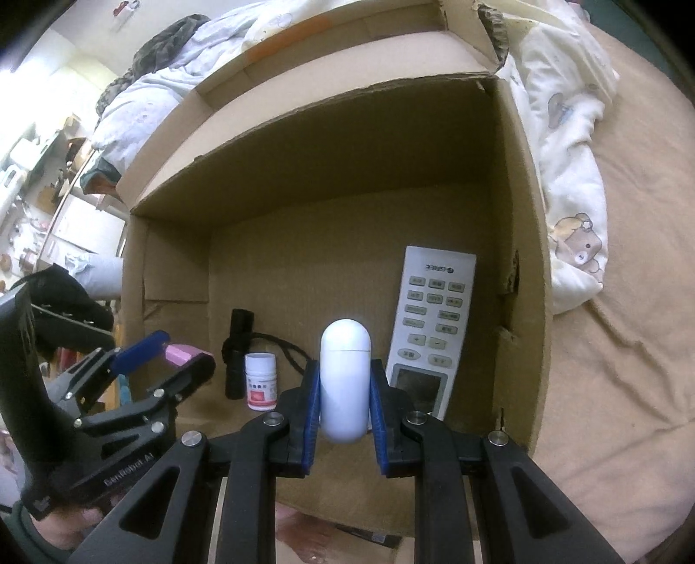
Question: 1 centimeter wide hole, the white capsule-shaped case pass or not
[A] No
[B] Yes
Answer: A

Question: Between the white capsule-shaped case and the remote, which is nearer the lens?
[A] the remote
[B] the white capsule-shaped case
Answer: B

